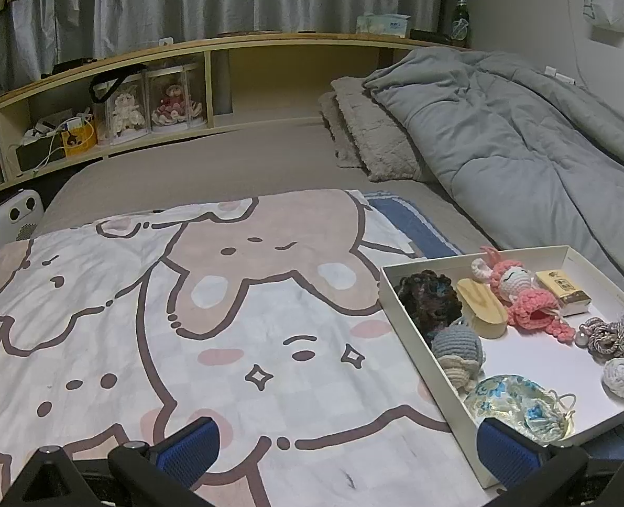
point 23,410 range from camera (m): 0.309
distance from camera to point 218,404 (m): 0.338
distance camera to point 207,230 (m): 0.626
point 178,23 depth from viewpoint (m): 1.197
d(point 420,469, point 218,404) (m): 0.192
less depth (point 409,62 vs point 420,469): point 420,469
